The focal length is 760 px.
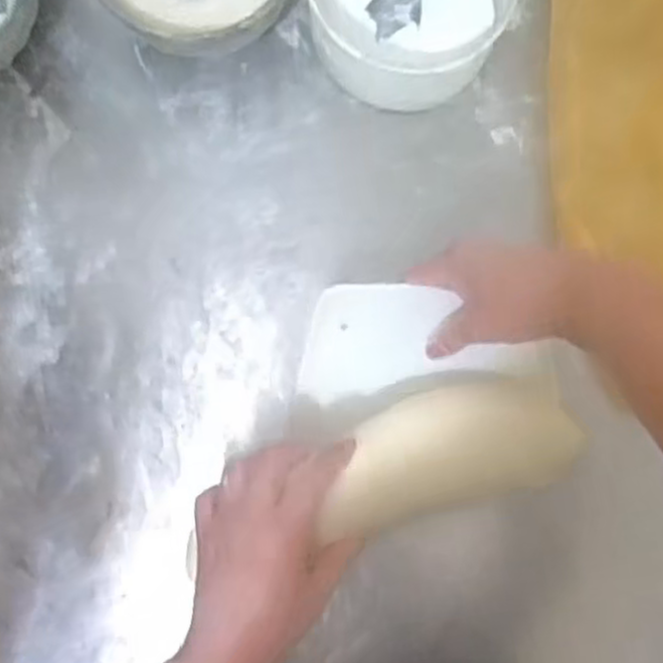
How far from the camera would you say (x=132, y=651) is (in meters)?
0.495

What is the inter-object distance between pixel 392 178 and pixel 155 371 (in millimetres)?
216

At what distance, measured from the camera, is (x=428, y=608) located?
52.0 centimetres

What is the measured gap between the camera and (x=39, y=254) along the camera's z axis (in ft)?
1.840

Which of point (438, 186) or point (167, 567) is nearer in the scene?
point (167, 567)

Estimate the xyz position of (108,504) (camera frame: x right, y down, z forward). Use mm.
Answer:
(-156, 123, 519)

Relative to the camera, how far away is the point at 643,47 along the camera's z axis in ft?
1.873

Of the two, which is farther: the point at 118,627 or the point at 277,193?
the point at 277,193

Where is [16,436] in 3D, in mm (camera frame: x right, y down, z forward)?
(-220, 76, 528)

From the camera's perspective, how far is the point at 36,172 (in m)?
0.573

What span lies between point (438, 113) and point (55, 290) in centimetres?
30.1

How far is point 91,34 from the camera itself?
592 mm

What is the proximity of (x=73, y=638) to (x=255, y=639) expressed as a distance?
0.176m

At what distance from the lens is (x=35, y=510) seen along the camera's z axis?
0.517m

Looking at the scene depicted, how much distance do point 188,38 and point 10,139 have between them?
155mm

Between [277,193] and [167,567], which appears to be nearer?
[167,567]

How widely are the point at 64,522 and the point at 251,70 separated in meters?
0.347

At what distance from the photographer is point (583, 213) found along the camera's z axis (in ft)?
1.804

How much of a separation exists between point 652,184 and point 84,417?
43.5cm

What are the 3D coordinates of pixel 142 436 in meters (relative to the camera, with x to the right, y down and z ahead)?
(-0.133, 0.077, 0.530)

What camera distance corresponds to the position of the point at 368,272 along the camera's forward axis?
1.809 ft
